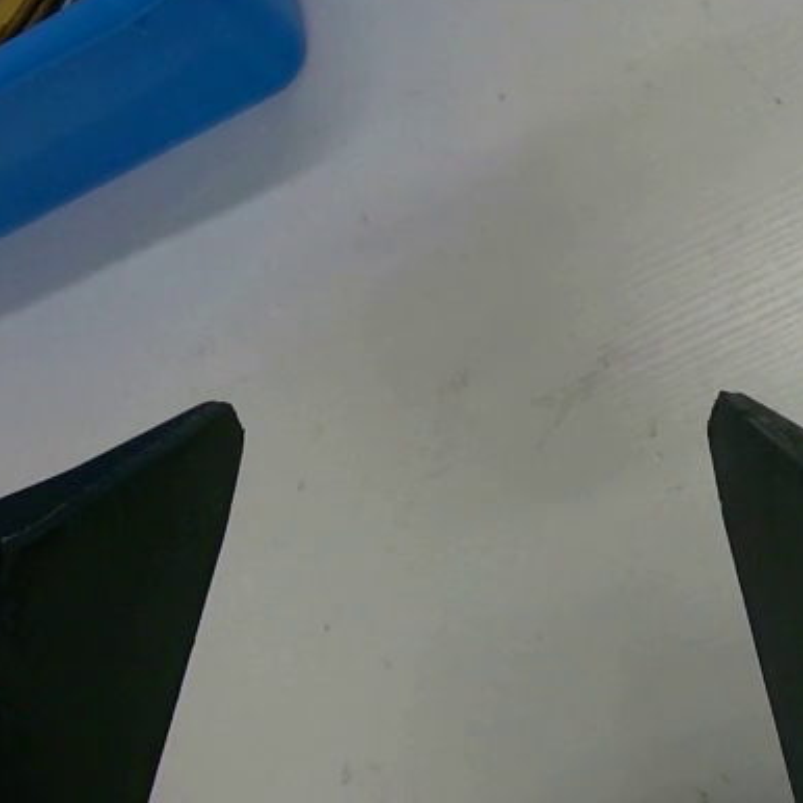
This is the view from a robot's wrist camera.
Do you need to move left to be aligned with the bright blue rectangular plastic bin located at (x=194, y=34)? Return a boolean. True
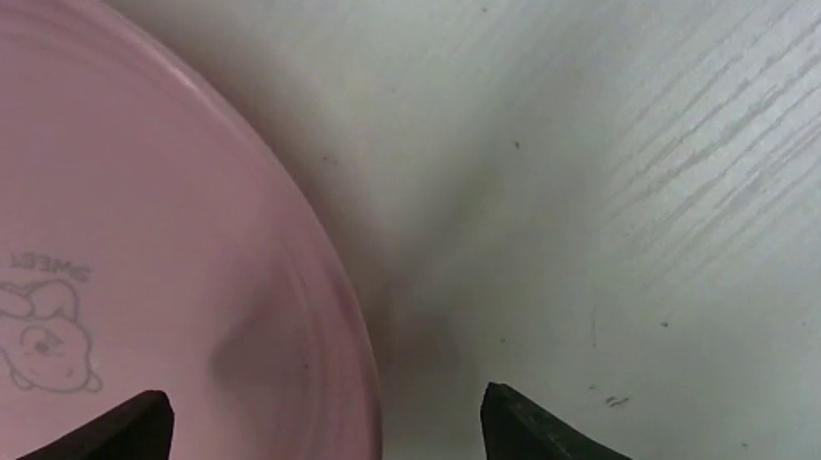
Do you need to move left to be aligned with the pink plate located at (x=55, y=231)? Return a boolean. True
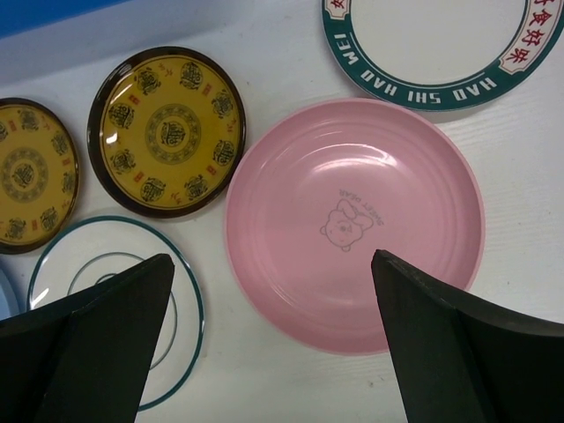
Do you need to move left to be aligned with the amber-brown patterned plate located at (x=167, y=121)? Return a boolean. True
